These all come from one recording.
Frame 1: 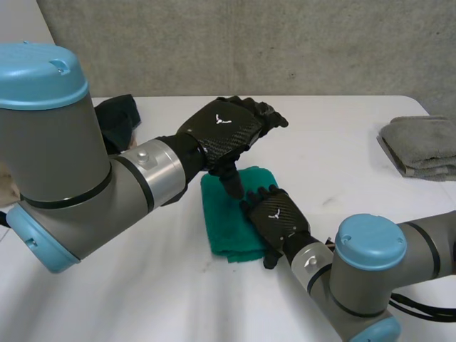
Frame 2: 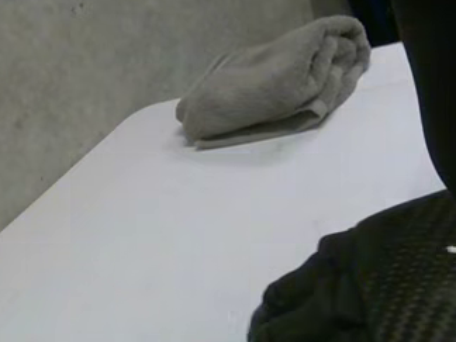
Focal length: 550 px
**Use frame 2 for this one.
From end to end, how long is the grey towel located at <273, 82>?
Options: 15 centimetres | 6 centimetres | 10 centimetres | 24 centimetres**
24 centimetres

